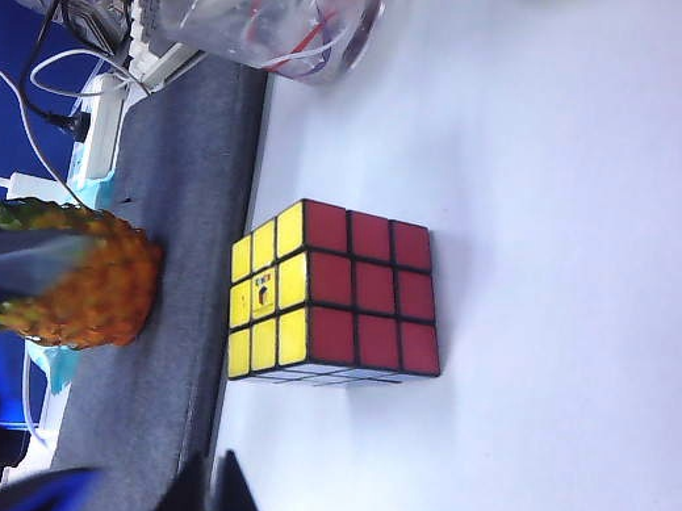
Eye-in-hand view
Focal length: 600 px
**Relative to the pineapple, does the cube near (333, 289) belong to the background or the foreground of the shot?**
The foreground

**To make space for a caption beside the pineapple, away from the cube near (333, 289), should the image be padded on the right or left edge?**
Left

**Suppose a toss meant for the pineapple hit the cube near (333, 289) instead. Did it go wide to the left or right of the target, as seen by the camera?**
Right

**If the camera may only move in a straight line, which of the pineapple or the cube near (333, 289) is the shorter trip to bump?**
The cube

